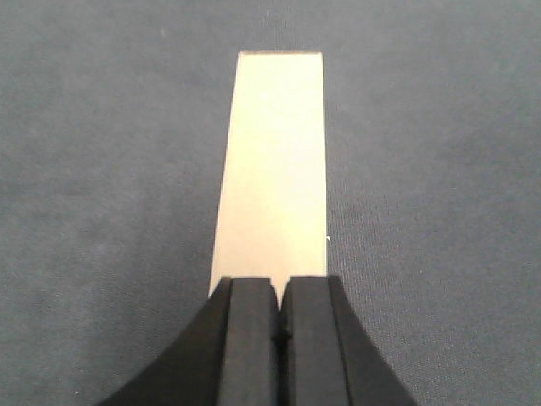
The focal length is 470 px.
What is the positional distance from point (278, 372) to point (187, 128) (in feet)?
1.25

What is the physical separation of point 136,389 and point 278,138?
131mm

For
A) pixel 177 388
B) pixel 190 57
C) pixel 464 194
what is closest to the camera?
pixel 177 388

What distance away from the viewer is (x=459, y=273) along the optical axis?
1.258 feet

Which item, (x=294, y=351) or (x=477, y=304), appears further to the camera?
(x=477, y=304)

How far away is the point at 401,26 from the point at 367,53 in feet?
0.21

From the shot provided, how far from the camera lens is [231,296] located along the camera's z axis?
0.341ft

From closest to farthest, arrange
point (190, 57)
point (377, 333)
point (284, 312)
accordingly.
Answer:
point (284, 312) < point (377, 333) < point (190, 57)

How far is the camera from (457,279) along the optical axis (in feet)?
1.25

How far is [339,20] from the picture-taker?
1.754ft

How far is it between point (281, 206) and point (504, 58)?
0.45m

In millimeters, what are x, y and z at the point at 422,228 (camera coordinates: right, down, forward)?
(130, 22, 402)

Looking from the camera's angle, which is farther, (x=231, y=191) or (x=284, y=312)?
(x=231, y=191)

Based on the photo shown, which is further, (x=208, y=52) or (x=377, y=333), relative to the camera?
(x=208, y=52)

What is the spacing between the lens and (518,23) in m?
0.54

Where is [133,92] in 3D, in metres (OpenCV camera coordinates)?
(-0.138, -0.112, 0.468)

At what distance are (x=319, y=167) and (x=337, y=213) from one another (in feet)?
0.75

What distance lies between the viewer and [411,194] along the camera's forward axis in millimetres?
419

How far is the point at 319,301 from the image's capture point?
101 mm

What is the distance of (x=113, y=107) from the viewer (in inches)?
17.99

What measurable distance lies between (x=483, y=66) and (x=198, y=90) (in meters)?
0.31

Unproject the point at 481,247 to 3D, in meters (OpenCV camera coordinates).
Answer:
(0.176, 0.037, 0.395)

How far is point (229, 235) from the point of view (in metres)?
0.17
